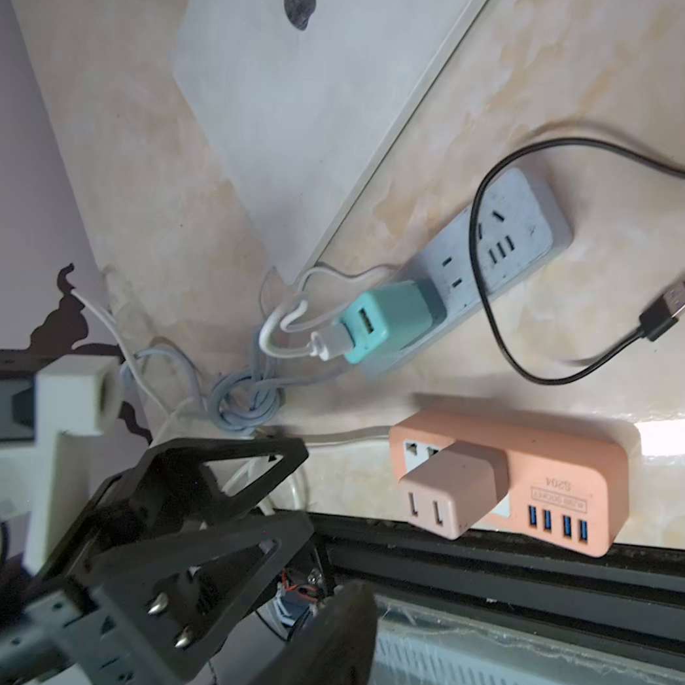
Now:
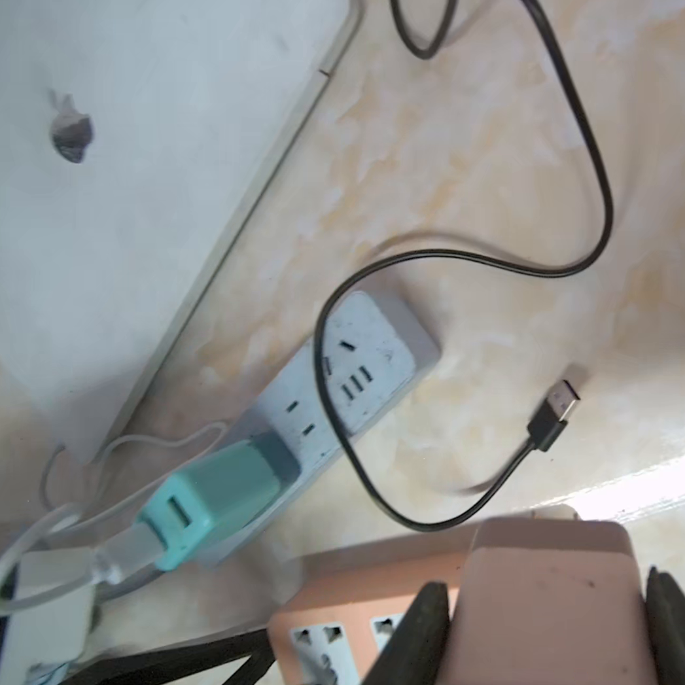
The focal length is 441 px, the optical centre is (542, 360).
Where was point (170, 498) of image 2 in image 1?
[361, 309]
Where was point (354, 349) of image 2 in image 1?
[503, 219]
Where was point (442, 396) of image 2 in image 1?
[568, 277]
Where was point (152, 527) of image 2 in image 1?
[347, 329]
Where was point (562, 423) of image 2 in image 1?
[674, 319]
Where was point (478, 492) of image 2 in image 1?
[582, 365]
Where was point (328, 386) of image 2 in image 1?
[477, 249]
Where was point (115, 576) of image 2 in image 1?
[325, 354]
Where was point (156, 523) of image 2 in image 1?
[349, 326]
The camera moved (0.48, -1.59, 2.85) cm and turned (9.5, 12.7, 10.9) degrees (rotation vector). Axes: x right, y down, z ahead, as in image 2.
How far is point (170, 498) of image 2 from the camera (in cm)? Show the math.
Match in image 1: (361, 309)
Lens distortion: small, but non-square pixels can throw off triangulation
Depth by eye ≈ 17.3 cm
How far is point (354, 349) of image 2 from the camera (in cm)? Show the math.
Match in image 1: (503, 219)
Lens distortion: small, but non-square pixels can throw off triangulation
Depth by eye ≈ 19.8 cm
